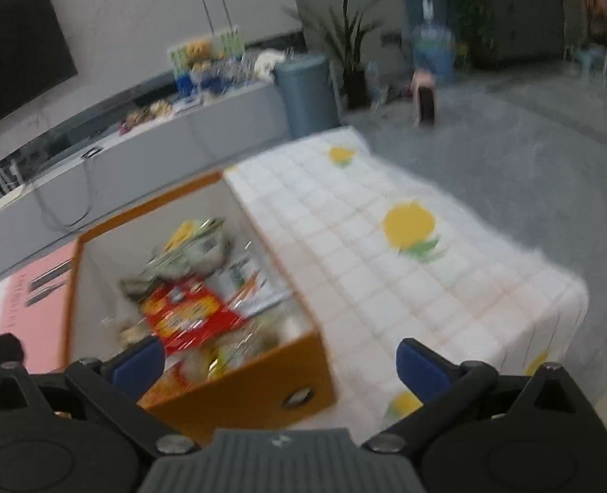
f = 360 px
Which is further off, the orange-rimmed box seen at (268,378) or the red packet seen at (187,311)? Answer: The red packet.
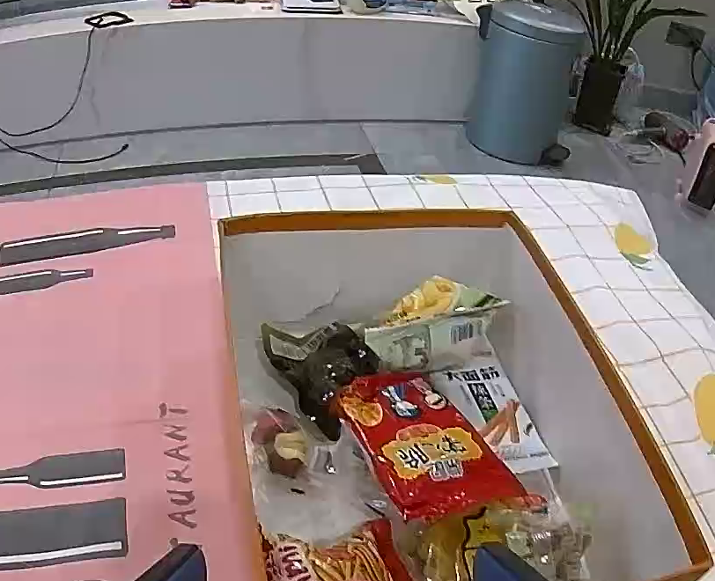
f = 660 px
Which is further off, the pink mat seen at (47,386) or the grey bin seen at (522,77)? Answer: The grey bin.
